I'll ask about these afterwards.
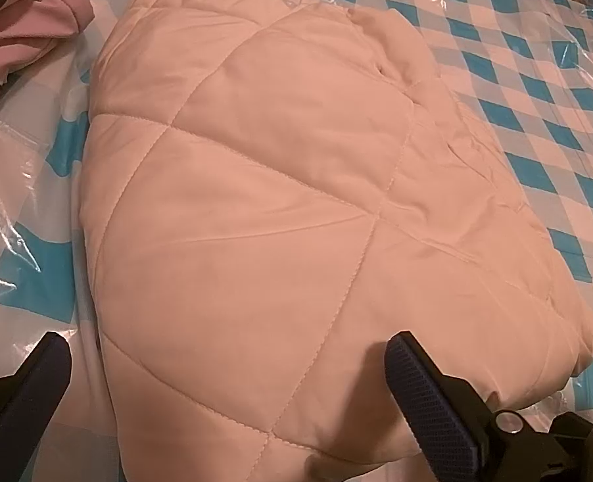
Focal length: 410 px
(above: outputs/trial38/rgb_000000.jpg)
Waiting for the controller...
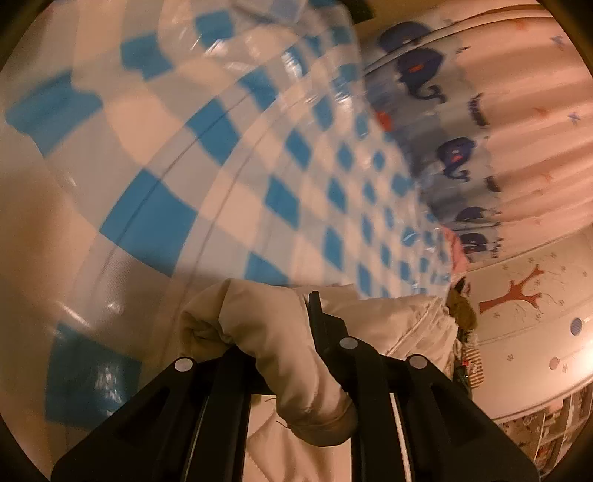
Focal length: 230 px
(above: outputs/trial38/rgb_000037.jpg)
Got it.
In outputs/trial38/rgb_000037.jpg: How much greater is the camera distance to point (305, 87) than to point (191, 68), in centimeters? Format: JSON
{"result_cm": 14.7}
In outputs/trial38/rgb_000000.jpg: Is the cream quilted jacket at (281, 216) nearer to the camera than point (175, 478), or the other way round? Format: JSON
{"result": "point (175, 478)"}
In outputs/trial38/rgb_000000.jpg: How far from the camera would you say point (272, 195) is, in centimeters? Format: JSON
{"result_cm": 15.9}
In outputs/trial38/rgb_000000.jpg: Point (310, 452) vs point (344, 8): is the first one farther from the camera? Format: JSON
{"result": false}
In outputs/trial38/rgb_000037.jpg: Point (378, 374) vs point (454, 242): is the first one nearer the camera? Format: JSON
{"result": true}
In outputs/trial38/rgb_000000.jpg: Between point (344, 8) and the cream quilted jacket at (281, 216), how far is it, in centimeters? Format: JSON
{"result_cm": 19.5}
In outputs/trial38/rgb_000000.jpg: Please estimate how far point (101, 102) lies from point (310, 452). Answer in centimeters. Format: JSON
{"result_cm": 20.0}
